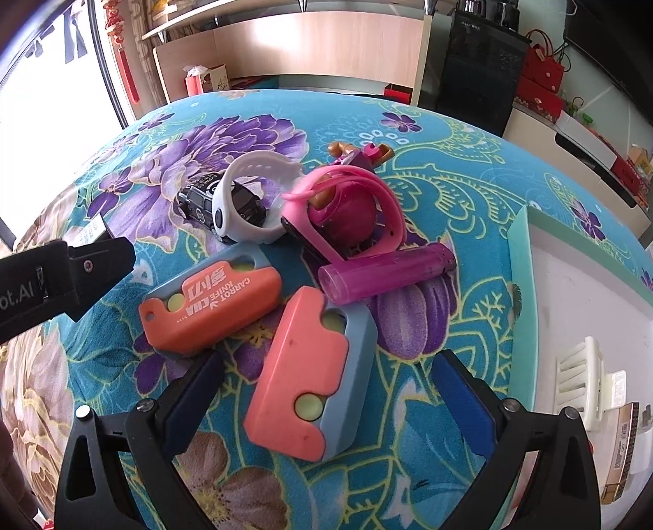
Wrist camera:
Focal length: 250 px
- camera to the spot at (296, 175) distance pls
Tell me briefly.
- Close to 14.2 centimeters.
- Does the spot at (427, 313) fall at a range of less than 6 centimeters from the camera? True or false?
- False.
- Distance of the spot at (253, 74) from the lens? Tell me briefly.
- Around 115.8 centimeters.
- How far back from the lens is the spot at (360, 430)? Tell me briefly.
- 8.9 centimeters or so.
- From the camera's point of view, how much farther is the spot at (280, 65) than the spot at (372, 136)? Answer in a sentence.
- The spot at (280, 65) is farther by 87.7 centimeters.
